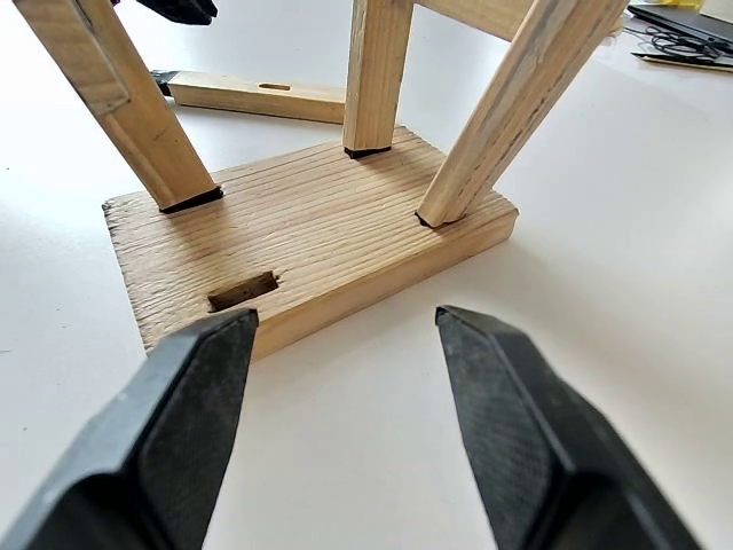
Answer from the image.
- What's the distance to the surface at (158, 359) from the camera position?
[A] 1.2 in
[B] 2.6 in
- B
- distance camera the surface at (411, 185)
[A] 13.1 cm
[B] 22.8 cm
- B
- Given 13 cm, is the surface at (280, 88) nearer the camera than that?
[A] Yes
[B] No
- B
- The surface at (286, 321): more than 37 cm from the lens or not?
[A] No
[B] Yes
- A
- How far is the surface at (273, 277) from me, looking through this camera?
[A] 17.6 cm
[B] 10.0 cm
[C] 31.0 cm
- A
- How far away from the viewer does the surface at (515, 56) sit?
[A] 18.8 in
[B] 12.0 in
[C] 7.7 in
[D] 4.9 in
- D
